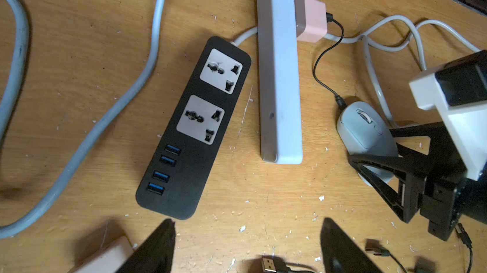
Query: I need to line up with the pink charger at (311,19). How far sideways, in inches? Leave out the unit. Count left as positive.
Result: -3.0
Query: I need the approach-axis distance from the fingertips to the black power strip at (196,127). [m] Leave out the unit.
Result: 0.090
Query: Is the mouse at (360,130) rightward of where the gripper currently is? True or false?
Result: True.
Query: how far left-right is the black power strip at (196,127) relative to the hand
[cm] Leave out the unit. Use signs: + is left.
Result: 4.2
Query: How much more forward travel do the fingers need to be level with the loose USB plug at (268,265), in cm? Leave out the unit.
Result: 5.1
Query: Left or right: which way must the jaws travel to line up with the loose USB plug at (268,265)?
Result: right
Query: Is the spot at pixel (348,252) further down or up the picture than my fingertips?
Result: Down.
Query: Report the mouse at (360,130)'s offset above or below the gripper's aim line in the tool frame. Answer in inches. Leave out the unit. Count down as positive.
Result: 1.5
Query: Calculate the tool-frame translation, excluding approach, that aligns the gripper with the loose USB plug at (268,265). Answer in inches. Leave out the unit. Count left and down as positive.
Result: [-1.0, 5.0]
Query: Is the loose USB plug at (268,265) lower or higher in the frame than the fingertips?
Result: Lower.
